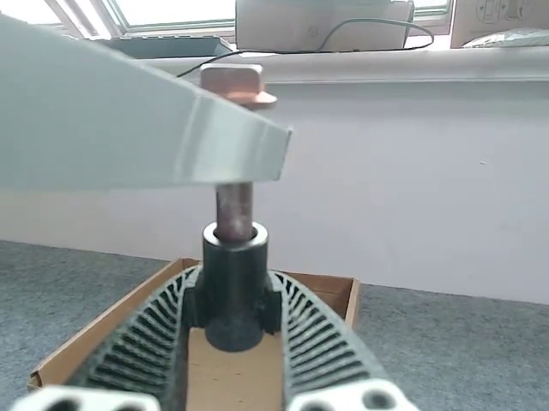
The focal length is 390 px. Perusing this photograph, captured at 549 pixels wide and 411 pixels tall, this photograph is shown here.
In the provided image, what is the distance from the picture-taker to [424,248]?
1.411 ft

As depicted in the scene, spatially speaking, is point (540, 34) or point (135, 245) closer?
point (540, 34)

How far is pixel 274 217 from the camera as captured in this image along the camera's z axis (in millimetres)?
463

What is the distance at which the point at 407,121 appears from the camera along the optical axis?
390 millimetres

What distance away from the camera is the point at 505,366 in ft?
1.111

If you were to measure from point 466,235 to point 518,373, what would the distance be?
139mm

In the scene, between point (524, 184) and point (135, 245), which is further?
point (135, 245)

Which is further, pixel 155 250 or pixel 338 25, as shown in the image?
pixel 155 250

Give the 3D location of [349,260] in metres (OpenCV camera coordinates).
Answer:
(0.096, 0.071, 0.459)

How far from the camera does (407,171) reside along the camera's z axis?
40.8cm

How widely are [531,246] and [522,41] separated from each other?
200 millimetres

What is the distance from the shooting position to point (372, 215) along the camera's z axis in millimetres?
434

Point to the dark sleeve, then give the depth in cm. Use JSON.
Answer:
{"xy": [234, 300], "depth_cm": 10.7}

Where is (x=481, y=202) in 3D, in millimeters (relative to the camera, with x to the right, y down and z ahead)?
(217, 2, 398)

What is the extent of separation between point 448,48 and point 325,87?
11.4 cm

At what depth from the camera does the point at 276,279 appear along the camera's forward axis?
0.381ft

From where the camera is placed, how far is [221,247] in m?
0.103

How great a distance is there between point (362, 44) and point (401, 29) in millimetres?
33
